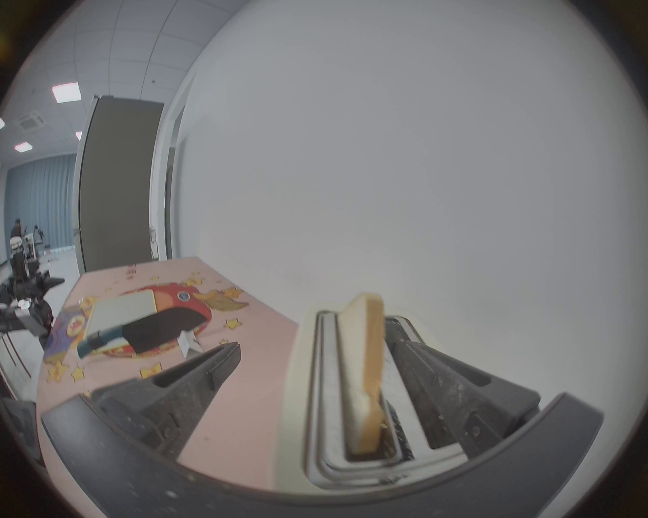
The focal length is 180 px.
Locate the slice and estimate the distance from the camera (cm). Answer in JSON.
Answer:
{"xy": [360, 364], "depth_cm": 9.3}

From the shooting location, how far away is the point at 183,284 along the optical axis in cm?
49.6

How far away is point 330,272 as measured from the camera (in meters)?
0.33

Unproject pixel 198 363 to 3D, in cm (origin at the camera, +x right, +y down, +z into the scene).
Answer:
(-5.8, 4.9, 6.3)

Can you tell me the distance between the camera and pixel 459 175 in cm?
18.5

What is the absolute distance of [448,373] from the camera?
5.5 centimetres

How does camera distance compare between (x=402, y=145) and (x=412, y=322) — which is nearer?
(x=412, y=322)

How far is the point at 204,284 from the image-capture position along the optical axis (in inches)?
20.47

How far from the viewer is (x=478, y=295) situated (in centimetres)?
18.5

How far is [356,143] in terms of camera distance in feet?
0.86

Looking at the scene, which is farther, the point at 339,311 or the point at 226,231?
the point at 226,231

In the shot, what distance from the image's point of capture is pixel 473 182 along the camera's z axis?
0.17m

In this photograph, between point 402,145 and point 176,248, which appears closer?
point 402,145

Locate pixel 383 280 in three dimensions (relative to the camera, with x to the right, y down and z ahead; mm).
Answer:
(95, 35, 267)

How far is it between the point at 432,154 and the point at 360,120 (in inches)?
5.45

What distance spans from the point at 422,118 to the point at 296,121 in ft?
0.87

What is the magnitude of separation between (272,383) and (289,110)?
55.9 centimetres

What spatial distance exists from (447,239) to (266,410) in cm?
34.0
